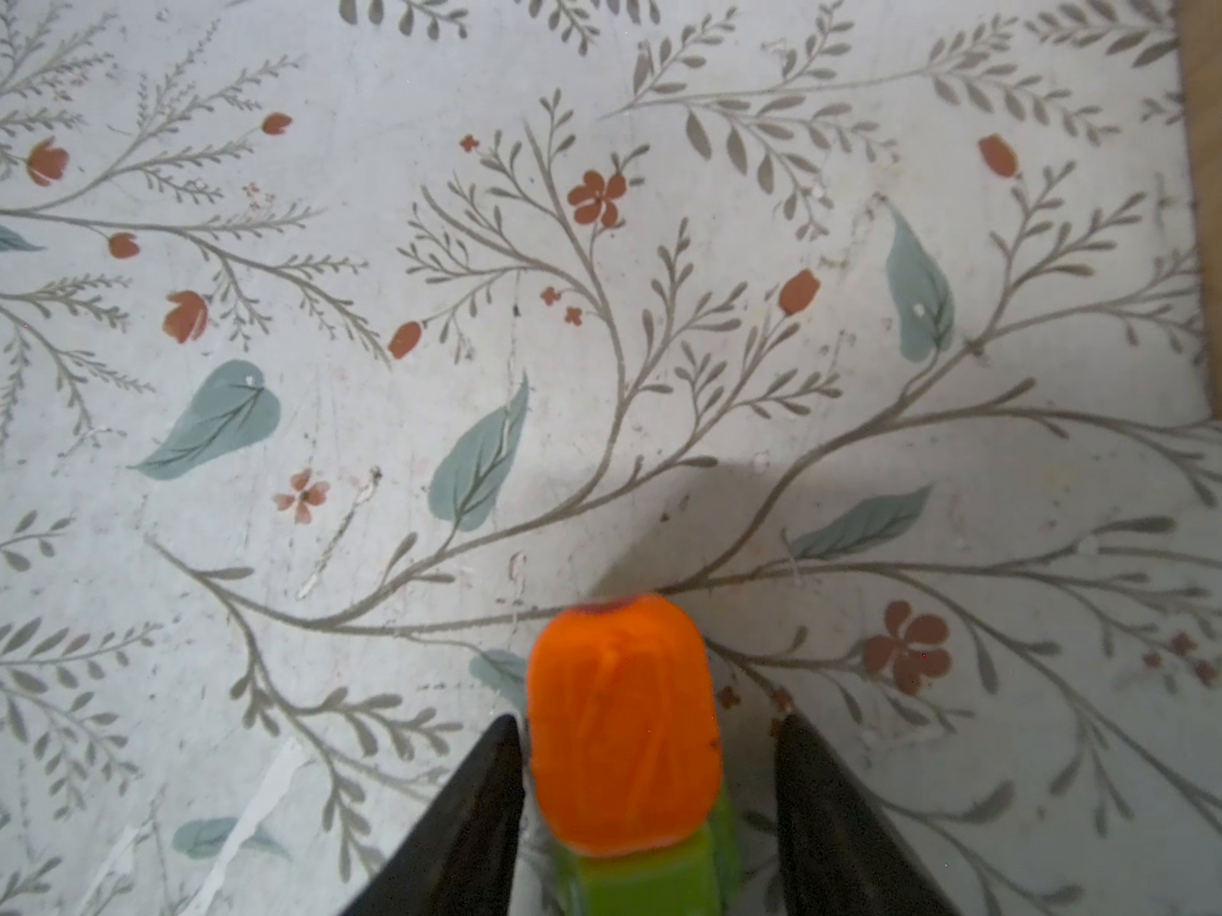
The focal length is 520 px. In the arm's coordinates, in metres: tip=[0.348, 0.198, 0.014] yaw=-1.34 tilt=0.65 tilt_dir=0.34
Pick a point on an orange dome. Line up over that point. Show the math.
Orange dome: at (621, 708)
Going straight down, the gripper lands at: (642, 743)
Offset right in the picture: about -0.001 m
Offset up in the picture: about 0.014 m
Picture right, in the arm's axes = (cos(yaw), sin(yaw)) = (cos(-1.34), sin(-1.34)) = (0.229, -0.973)
Picture up, in the arm's axes = (-sin(yaw), cos(yaw)) = (0.973, 0.229)
Move = offset right * picture right + offset up * picture up = -0.001 * (0.229, -0.973) + 0.014 * (0.973, 0.229) = (0.013, 0.004) m
New position = tip + move = (0.348, 0.198) + (0.013, 0.004) = (0.361, 0.202) m
Length of the move = sqrt(0.013^2 + 0.004^2) = 0.014 m
Lined up to begin with (within 0.02 m)? 0.014 < 0.02, so yes
